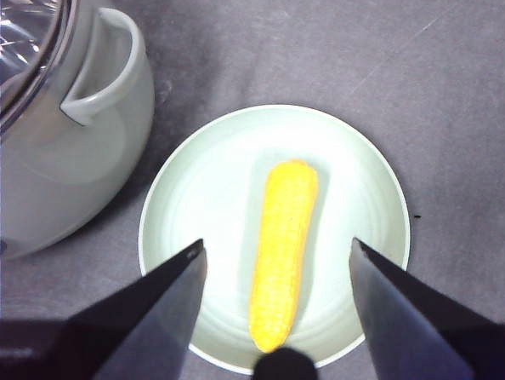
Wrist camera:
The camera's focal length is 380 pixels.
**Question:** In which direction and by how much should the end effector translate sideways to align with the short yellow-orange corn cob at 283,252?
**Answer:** 4 millimetres to the right

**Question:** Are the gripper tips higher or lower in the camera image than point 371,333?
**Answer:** higher

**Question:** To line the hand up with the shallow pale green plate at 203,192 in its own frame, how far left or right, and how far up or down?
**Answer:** 62 millimetres to the left, then 57 millimetres down

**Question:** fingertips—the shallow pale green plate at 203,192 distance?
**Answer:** ~196 millimetres

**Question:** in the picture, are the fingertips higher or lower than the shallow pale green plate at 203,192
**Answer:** lower

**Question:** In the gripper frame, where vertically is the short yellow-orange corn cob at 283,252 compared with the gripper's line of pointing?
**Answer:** 73 millimetres down

